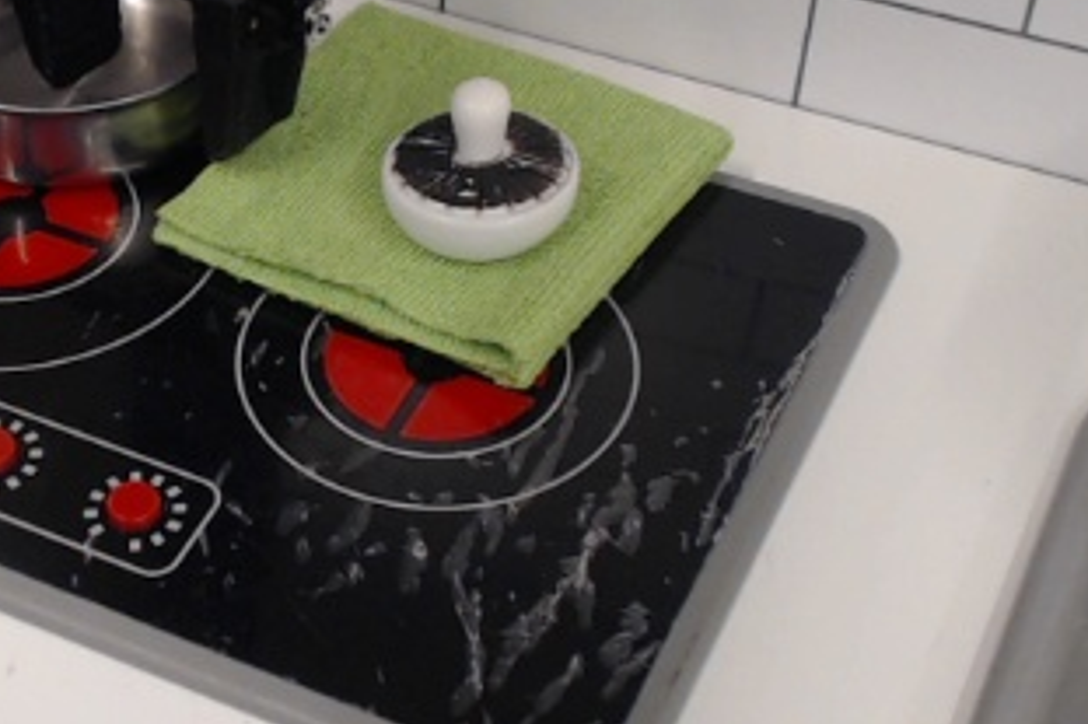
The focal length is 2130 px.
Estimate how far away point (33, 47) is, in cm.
53.8
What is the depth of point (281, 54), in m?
0.514
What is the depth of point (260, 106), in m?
0.517
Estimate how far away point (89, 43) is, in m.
0.547
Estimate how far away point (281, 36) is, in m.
0.489
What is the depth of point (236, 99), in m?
0.498
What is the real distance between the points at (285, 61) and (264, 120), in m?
0.016
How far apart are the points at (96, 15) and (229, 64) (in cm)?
6.8
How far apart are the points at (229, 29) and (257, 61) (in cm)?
1.1
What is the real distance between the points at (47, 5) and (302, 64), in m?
0.067
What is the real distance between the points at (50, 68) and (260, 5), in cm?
7.8
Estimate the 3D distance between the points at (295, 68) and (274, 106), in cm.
1.3
